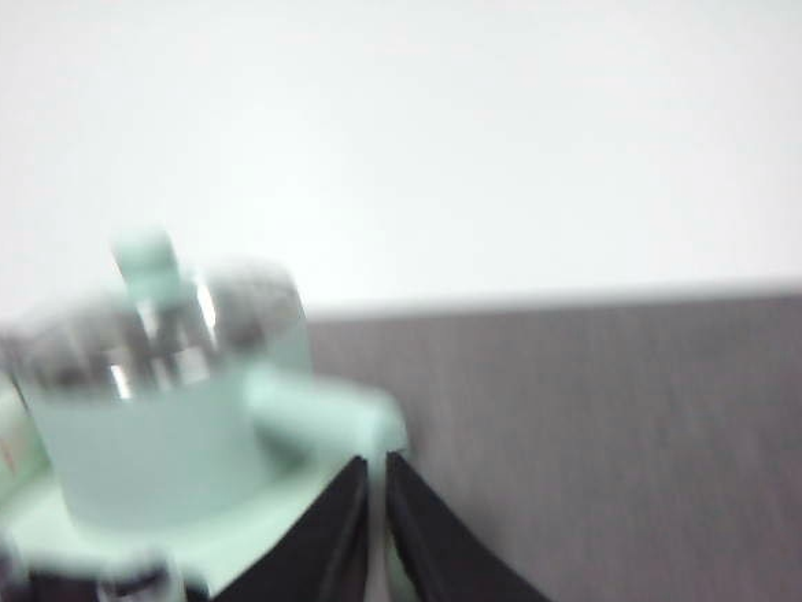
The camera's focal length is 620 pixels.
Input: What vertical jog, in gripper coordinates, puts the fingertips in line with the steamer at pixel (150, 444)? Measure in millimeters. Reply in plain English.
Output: The TCP, moving up or down in the gripper's frame to center on the steamer at pixel (150, 444), needs to go 90 mm down.
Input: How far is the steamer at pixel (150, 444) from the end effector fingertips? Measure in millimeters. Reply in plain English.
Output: The distance separating the steamer at pixel (150, 444) from the fingertips is 211 mm.
